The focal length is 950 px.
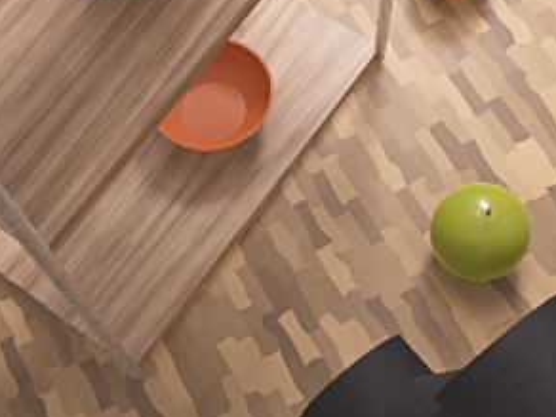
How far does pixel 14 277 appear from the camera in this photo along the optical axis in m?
0.803

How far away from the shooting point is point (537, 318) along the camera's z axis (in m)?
0.437

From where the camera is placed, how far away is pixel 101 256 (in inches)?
31.79

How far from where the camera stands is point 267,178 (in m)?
0.830

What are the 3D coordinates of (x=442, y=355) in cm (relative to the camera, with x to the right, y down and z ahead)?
(13.3, 12.0, 78.1)

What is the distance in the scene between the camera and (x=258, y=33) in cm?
88.7

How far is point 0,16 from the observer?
0.568 metres

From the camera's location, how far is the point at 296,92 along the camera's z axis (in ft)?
2.826

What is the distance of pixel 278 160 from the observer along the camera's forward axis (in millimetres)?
836

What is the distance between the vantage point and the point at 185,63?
550 millimetres

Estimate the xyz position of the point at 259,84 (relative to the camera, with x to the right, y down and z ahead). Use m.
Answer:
(-0.017, -0.108, 0.844)

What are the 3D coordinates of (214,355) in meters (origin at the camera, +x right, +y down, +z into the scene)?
(-0.054, 0.123, 0.786)
